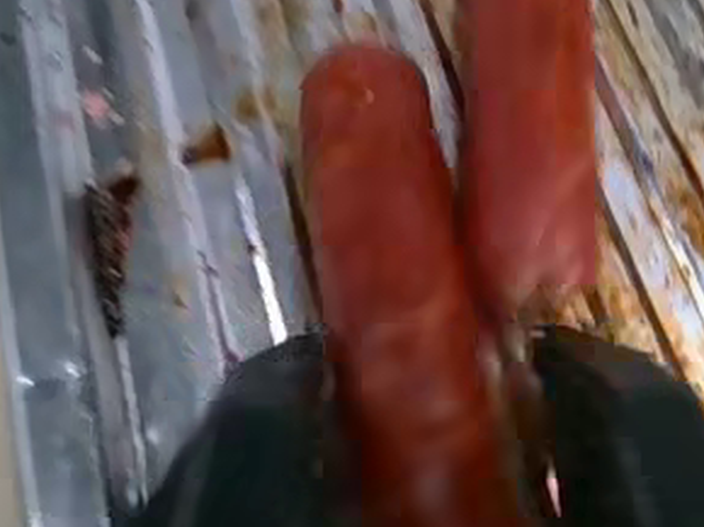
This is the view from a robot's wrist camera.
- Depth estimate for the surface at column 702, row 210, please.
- 11.9 cm
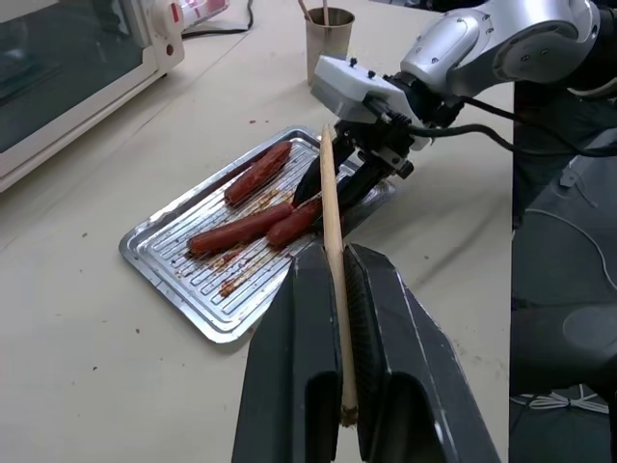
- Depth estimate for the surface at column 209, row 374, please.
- 24.3 cm
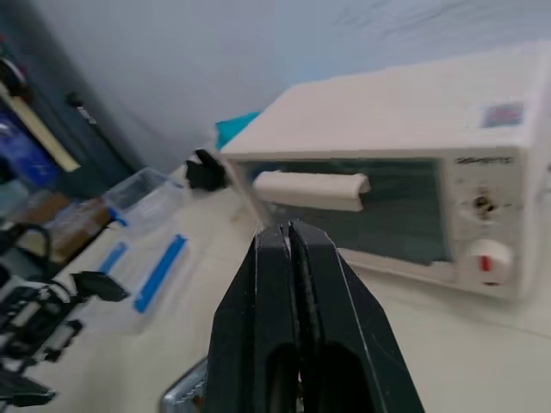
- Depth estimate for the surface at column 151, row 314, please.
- 53.2 cm
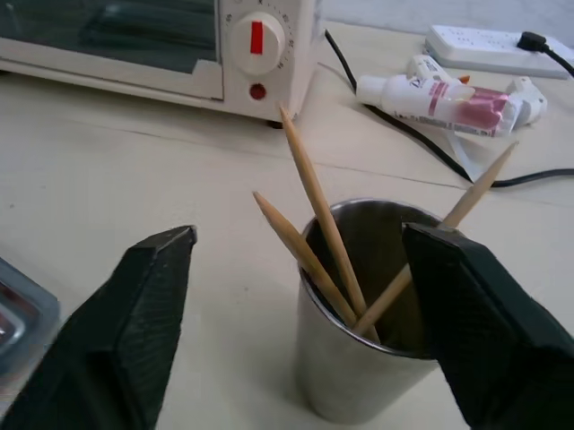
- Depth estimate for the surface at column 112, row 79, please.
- 31.0 cm
